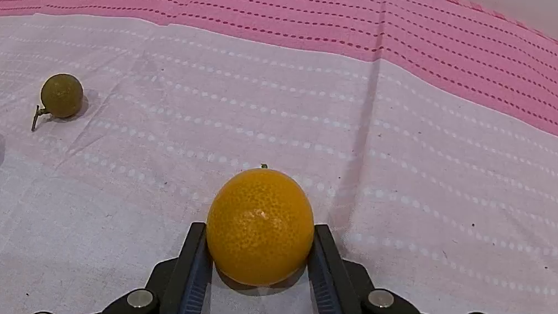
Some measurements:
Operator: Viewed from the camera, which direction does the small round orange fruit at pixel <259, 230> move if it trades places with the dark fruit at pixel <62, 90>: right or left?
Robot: left
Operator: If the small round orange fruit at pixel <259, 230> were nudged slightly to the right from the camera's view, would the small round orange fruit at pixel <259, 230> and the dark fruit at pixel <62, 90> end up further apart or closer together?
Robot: further apart
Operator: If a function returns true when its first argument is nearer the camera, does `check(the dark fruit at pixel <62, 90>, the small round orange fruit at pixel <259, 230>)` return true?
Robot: no
